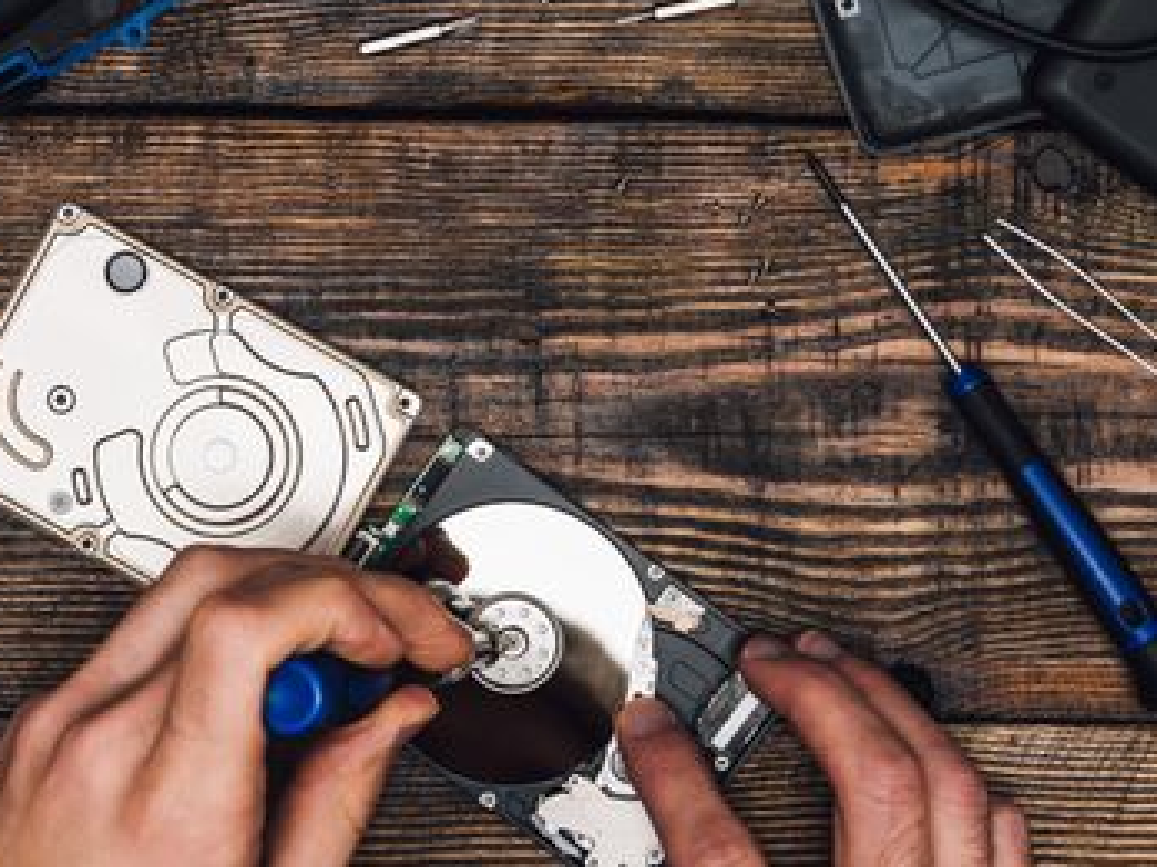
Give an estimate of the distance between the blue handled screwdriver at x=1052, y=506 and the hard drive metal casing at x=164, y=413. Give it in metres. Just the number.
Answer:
0.225
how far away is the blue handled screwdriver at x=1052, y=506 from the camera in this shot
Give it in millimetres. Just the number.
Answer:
629
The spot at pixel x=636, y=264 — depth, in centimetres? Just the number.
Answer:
64.3
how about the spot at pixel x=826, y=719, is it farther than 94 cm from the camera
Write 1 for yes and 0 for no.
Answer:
0
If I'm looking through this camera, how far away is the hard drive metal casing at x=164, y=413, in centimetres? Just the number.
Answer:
64.0
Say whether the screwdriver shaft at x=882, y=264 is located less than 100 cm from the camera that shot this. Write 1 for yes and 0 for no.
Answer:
1
